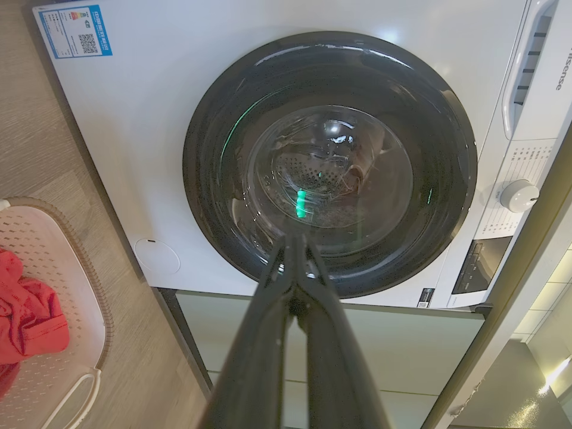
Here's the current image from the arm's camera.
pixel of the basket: (83, 333)
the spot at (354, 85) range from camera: 388 millimetres
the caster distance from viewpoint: not in view
